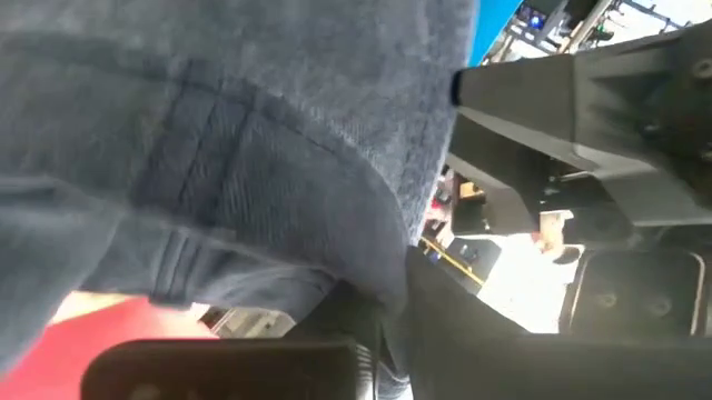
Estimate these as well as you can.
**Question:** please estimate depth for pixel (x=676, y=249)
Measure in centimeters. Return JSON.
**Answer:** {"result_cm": 13.3}

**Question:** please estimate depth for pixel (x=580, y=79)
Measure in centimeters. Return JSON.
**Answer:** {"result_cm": 9.8}

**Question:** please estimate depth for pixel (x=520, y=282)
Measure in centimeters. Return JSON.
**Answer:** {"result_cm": 224.5}

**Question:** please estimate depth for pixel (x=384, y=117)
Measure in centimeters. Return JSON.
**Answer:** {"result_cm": 10.8}

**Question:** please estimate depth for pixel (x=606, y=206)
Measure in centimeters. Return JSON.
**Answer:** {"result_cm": 14.6}

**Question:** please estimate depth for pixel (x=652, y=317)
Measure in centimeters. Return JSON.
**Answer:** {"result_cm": 12.8}

